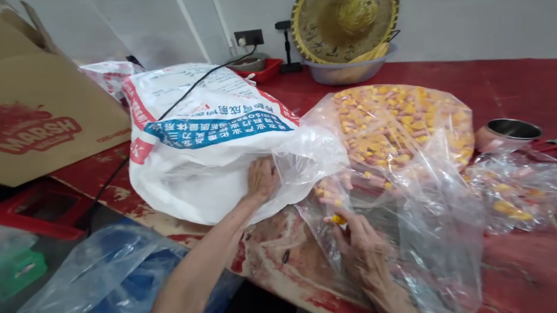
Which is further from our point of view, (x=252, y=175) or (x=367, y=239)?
(x=252, y=175)

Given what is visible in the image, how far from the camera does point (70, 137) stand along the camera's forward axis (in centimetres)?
58.1

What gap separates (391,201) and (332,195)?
0.115 meters

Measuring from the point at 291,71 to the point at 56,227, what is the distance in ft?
6.676

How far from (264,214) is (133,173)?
31.9cm

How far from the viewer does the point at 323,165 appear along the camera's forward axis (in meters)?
0.412

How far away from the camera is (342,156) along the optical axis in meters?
0.424

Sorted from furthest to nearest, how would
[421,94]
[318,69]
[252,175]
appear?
[318,69]
[421,94]
[252,175]

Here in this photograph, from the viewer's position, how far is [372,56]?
760 mm

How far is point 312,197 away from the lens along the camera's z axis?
0.426 meters

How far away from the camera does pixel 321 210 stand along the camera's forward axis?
410 mm

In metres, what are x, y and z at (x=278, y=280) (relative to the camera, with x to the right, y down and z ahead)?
(-0.002, 0.286, 0.331)

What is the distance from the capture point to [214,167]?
1.628 ft

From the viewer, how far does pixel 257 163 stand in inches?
18.28

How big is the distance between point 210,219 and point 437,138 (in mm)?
543

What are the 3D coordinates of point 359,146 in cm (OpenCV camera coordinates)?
(20.7, -3.5, 50.0)

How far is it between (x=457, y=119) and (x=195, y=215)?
661mm

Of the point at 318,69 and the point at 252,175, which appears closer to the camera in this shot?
the point at 252,175

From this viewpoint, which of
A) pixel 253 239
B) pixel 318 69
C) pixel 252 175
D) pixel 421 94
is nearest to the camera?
pixel 253 239

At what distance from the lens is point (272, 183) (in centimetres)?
44.0

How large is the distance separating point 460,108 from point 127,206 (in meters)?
0.914

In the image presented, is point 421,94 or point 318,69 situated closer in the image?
point 421,94

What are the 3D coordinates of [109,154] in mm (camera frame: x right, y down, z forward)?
(-649, -11, 648)
